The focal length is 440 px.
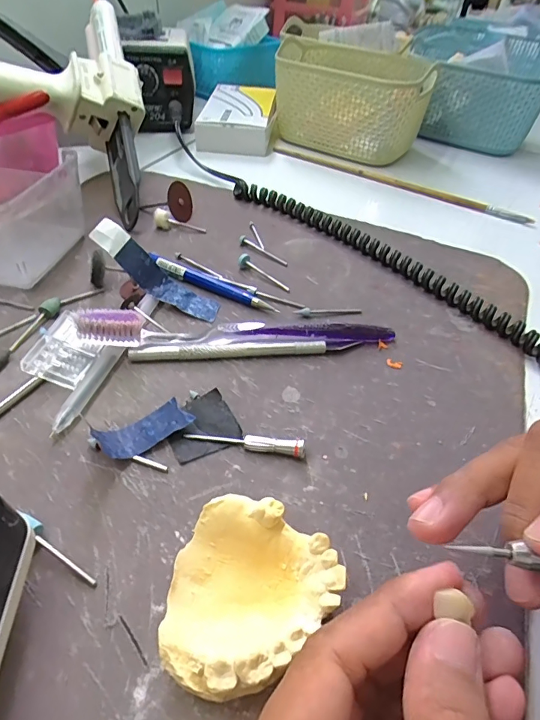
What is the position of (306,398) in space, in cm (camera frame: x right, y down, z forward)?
(2.0, 2.1, 24.6)

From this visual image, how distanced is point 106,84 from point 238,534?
1.230ft

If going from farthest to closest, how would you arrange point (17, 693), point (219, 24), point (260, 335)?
point (219, 24) → point (260, 335) → point (17, 693)

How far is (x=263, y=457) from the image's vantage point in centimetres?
21.7

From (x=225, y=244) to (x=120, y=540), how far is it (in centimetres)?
23.9

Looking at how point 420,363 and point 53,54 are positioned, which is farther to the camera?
point 53,54

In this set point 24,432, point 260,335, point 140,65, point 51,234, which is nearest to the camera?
point 24,432

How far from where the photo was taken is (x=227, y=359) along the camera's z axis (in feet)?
0.862

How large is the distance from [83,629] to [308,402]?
14.2 cm

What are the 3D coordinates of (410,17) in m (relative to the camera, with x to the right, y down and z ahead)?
(0.331, -0.806, 1.045)

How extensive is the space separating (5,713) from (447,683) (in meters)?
0.138

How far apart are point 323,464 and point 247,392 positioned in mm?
59

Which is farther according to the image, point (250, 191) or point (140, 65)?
point (140, 65)

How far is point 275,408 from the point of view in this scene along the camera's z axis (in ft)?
0.788

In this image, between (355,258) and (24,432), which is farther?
(355,258)

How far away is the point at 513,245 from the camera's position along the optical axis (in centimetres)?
42.6

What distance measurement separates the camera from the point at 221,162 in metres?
0.495

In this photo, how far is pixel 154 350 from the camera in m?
0.256

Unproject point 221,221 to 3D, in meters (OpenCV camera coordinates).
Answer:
(-0.041, -0.118, 0.379)

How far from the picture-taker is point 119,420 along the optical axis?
228mm

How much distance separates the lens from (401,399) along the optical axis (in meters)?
0.250

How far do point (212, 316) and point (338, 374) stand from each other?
0.090m

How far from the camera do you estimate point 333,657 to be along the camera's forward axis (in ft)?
0.369
